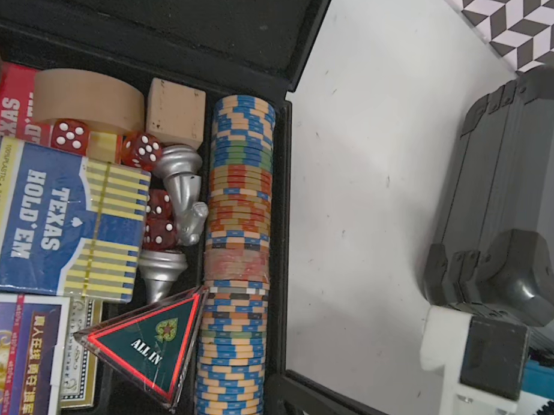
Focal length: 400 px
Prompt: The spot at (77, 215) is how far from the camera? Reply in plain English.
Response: 0.200 m or so.

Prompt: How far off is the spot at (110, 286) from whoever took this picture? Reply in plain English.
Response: Roughly 0.203 m from the viewpoint.

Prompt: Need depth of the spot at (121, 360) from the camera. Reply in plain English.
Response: It's roughly 0.210 m from the lens.

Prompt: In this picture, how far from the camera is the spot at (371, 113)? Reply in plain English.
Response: The camera is 0.378 m from the spot at (371, 113).

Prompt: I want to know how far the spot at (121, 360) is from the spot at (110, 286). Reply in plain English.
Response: About 0.038 m apart.

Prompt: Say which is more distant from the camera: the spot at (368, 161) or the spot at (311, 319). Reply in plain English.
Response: The spot at (368, 161) is more distant.

